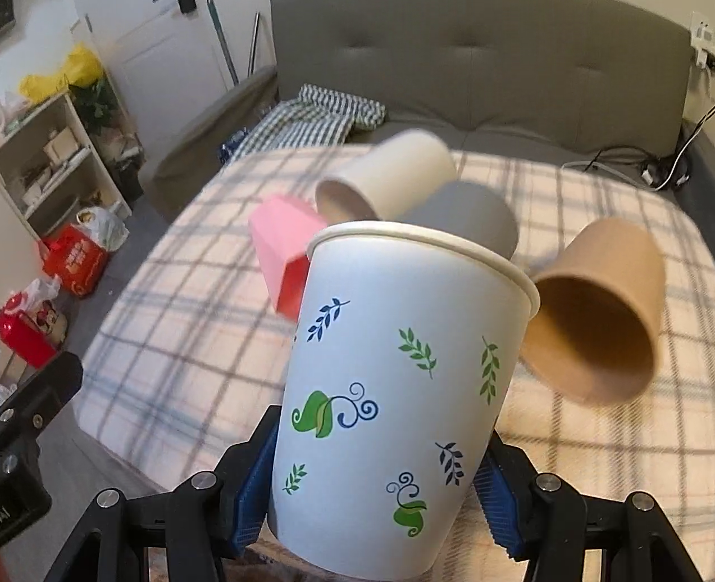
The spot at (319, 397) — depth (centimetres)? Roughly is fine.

8

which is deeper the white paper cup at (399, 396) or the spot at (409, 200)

spot at (409, 200)

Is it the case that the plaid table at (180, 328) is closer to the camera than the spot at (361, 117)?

yes

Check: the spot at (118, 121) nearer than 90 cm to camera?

no

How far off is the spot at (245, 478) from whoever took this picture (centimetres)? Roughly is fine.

7

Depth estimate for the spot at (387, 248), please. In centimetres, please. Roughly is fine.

8

